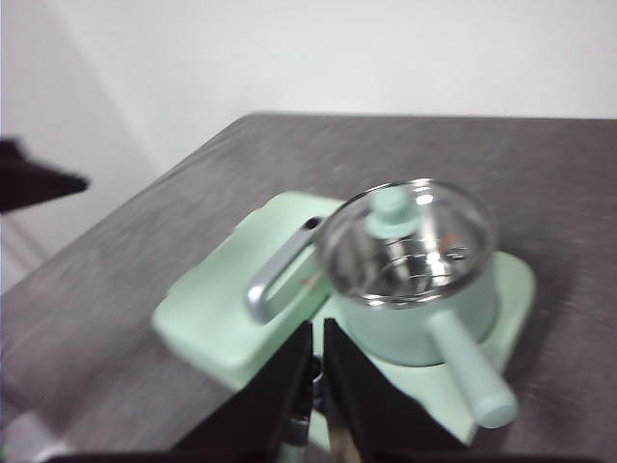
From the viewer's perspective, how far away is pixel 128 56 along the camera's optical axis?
129.2cm

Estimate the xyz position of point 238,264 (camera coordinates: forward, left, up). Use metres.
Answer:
(0.514, 0.092, -0.041)

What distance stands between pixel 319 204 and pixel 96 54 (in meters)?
1.199

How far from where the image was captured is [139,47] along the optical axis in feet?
4.044

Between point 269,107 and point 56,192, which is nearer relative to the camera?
point 56,192

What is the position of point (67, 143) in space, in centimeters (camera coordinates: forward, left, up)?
(143.7, 81.9, 28.6)

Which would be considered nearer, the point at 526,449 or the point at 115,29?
the point at 526,449

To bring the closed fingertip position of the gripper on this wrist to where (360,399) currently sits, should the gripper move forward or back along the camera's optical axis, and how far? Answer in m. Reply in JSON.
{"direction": "back", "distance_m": 0.043}

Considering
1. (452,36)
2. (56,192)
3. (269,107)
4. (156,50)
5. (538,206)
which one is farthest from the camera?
(156,50)

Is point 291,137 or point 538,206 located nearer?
point 538,206

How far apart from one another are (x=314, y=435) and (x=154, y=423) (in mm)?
219

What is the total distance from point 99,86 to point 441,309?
4.898 feet

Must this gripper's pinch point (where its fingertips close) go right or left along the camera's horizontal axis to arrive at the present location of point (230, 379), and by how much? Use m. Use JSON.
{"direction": "left", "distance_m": 0.084}

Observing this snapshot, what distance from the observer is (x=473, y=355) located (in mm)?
305

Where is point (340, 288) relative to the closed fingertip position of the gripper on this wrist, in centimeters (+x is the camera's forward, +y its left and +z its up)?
(24.3, -2.0, -2.0)

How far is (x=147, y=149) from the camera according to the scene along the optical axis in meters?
1.647

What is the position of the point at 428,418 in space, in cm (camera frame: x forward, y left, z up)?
(7.5, -1.9, -3.2)

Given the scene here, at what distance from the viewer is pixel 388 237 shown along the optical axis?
0.366 metres

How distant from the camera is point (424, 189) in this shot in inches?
16.62

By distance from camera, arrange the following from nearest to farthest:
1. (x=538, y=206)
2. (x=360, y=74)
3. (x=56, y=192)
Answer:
(x=56, y=192), (x=538, y=206), (x=360, y=74)

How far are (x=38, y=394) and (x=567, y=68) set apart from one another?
88.2 cm

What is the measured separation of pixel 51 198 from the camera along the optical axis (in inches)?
13.63

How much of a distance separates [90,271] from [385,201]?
62.4 centimetres

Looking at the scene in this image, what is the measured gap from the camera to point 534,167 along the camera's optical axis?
63.0cm

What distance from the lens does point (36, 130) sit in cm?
136.5

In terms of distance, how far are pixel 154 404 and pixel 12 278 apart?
1216mm

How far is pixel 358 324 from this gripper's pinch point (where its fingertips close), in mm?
269
